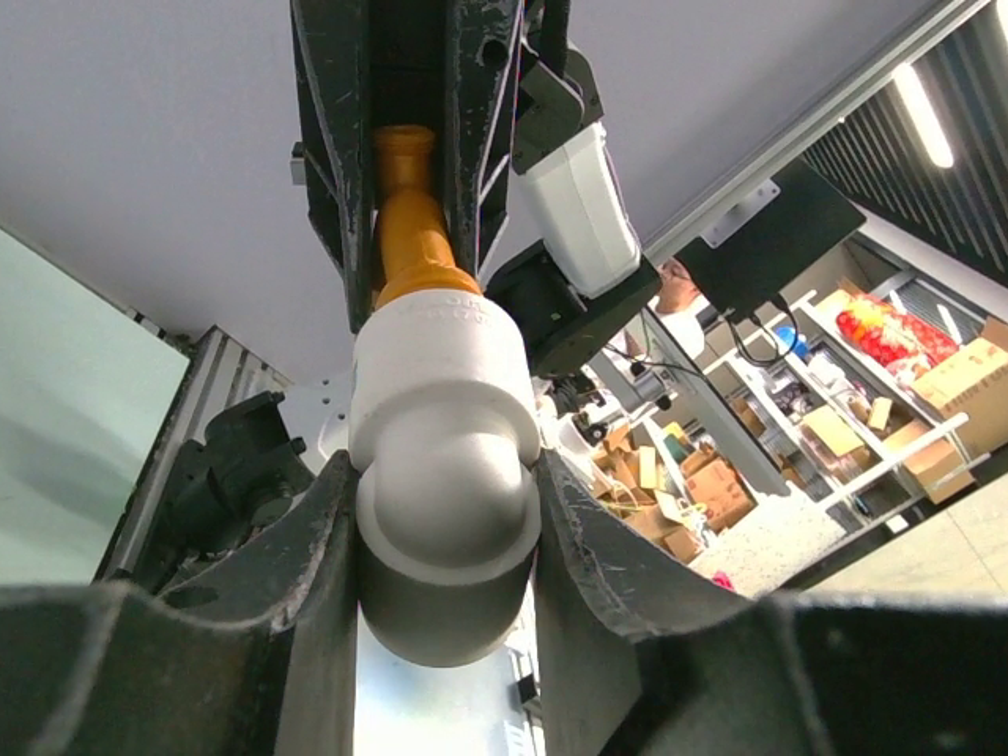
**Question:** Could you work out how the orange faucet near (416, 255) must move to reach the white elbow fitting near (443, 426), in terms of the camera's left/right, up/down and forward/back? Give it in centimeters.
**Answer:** right 0.9, then down 4.0, then back 6.0

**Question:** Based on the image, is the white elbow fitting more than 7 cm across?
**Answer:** No

